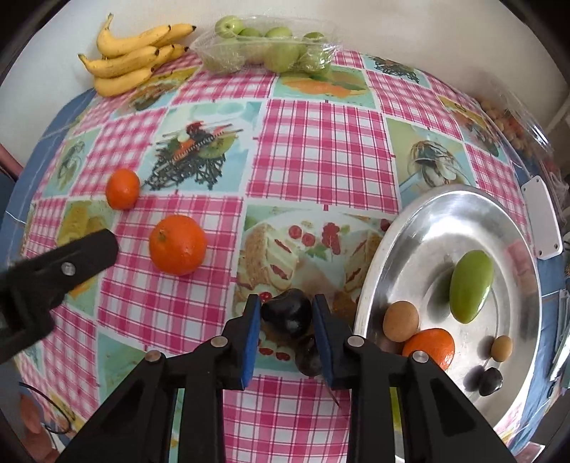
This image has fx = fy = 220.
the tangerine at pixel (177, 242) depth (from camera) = 12.0 cm
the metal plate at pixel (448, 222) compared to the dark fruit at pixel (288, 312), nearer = the dark fruit
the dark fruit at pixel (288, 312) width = 2.7 cm
